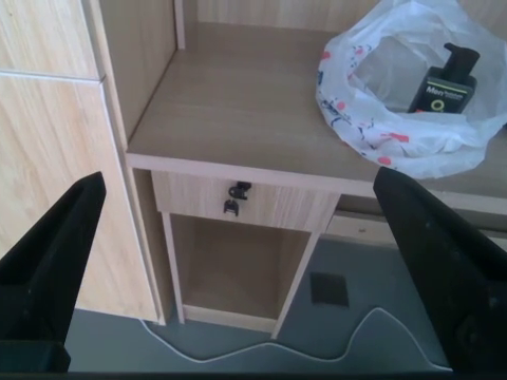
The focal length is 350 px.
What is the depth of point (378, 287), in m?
1.070
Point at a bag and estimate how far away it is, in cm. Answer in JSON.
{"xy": [397, 127], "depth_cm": 44.7}
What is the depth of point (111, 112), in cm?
44.7
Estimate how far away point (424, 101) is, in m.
0.471
